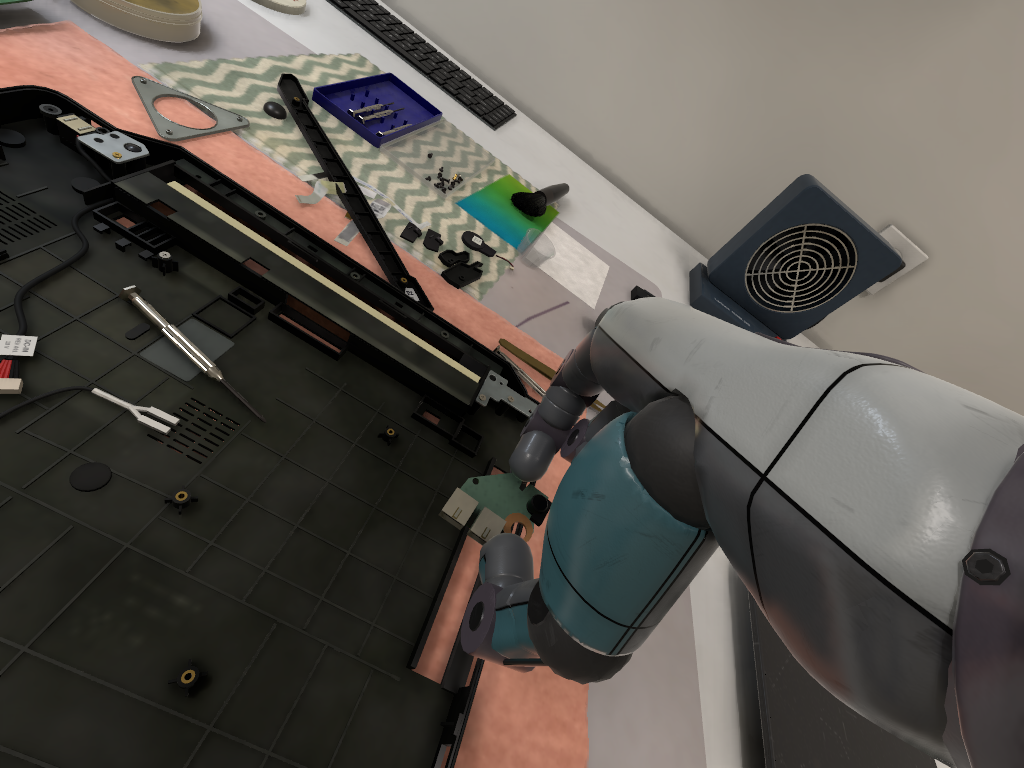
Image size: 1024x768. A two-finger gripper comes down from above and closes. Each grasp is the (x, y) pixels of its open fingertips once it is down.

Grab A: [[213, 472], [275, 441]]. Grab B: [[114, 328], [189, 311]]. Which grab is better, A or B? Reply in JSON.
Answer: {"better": "B", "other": "misses"}

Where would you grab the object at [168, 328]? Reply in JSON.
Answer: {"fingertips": [[127, 363], [210, 317]]}

